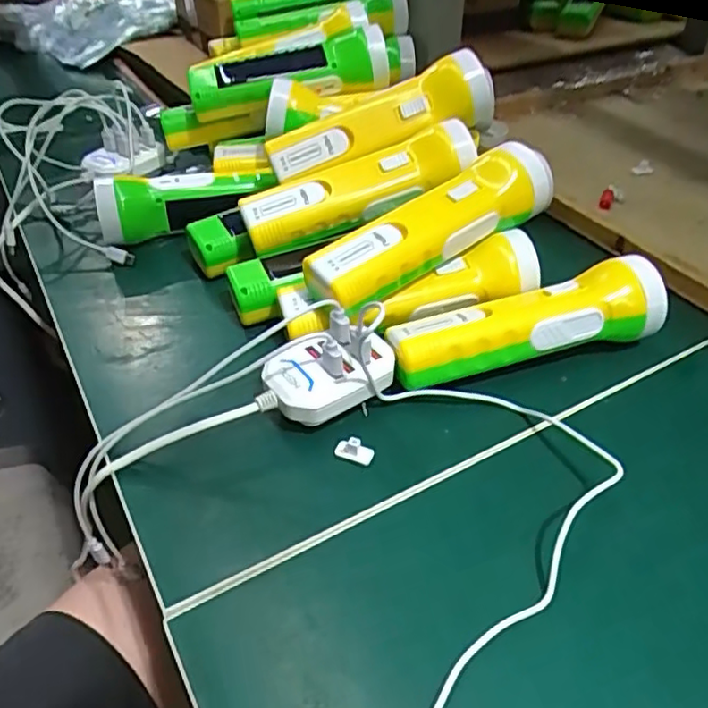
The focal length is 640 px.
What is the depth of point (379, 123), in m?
0.45
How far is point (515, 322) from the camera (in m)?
0.37
